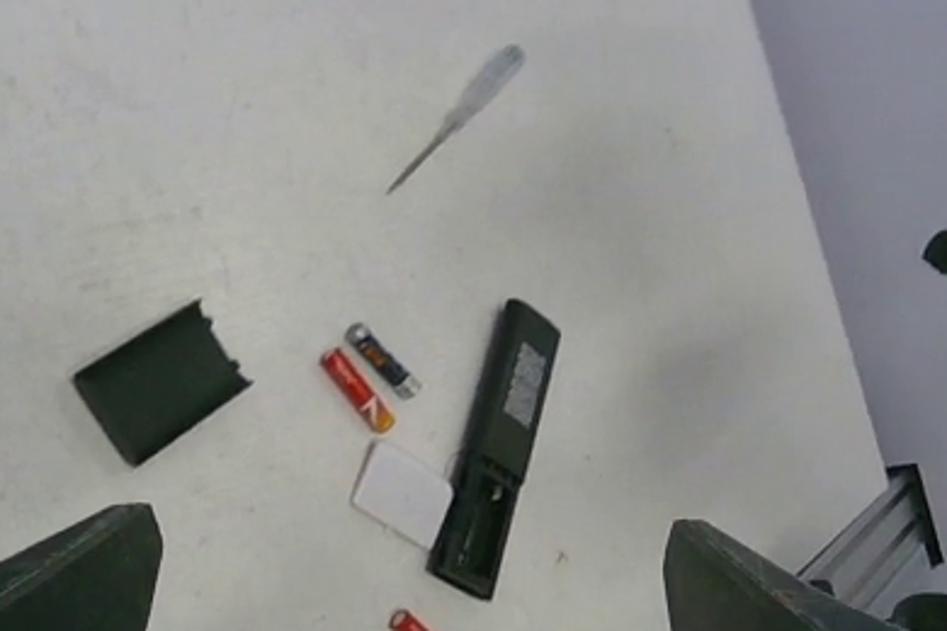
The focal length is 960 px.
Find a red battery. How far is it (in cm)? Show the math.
Location: (333, 360)
Edges: (326, 352), (387, 428)
Apparent size = √((387 − 326)² + (428 − 352)²) = 97 px
Physical size ≈ 4.3 cm
Depth = focal length × physical size ÷ apparent size = 960 × 4.3 ÷ 97 = 42.6 cm
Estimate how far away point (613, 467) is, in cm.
54.5
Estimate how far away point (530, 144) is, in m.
0.539
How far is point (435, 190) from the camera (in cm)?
48.1
